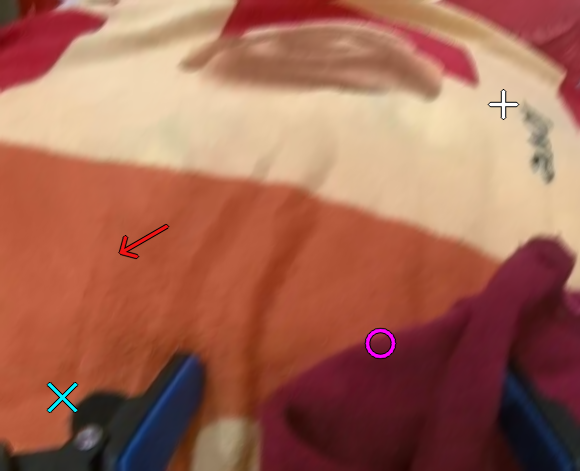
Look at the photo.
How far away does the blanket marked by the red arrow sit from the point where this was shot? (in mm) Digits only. 119
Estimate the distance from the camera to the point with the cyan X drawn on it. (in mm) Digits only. 101
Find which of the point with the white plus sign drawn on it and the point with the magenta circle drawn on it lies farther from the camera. point with the white plus sign drawn on it
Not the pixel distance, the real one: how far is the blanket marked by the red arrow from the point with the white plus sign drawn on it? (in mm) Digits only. 191
